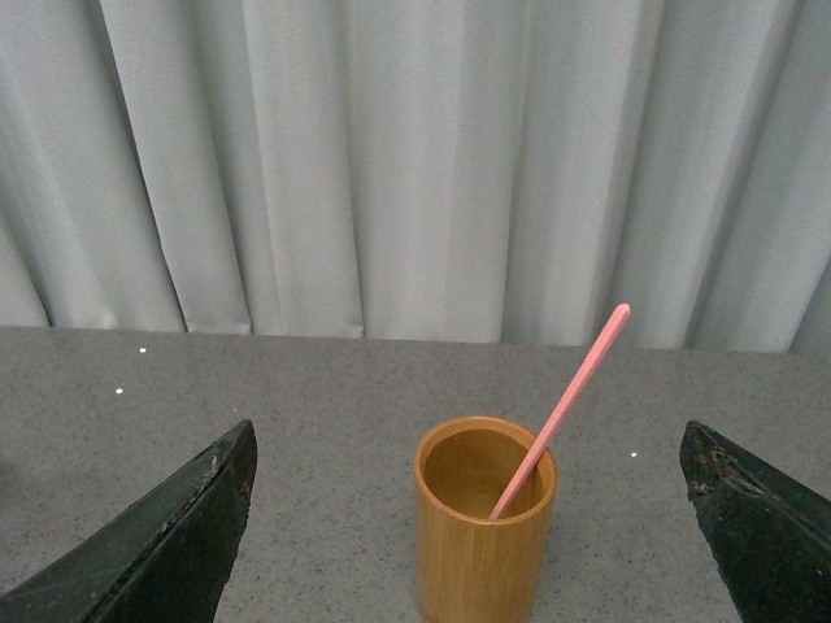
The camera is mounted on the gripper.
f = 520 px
planar gripper move to the holder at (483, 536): Right 2.7 cm / down 16.6 cm
